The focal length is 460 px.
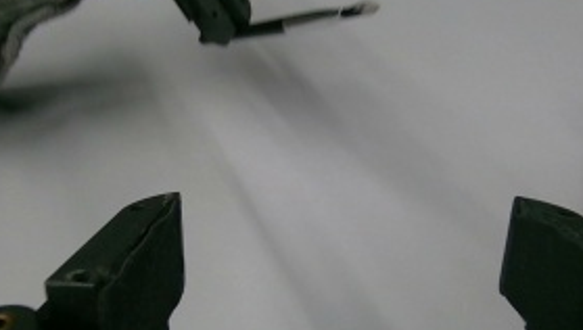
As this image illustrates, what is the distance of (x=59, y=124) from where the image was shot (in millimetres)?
363

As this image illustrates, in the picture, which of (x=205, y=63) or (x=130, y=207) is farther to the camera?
(x=205, y=63)

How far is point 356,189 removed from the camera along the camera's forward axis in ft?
0.868

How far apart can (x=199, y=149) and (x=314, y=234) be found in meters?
0.112

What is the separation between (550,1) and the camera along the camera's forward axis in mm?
364

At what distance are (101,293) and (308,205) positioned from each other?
203 mm

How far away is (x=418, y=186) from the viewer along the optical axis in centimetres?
25.8

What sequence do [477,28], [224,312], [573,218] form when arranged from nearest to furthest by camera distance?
1. [573,218]
2. [224,312]
3. [477,28]

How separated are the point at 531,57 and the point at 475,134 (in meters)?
0.090

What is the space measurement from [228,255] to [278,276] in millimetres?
33

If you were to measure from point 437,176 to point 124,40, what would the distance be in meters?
0.325

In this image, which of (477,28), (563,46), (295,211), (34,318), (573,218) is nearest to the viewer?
(34,318)

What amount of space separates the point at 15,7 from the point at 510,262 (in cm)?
33.3

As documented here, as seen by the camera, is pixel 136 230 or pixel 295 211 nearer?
pixel 136 230

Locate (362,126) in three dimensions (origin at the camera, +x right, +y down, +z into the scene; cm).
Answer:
(4.7, -2.5, 30.1)

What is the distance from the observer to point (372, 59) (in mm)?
350

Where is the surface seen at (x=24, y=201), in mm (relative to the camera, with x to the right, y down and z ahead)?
(-182, 25, 309)

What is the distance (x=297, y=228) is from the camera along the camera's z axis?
253 millimetres

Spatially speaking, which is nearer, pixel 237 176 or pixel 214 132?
pixel 237 176

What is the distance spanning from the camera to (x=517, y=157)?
0.852 ft

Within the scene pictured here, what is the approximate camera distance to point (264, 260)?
0.243 m

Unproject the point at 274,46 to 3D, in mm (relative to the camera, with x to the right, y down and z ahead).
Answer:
(-14, -99, 387)

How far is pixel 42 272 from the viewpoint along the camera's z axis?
0.264m
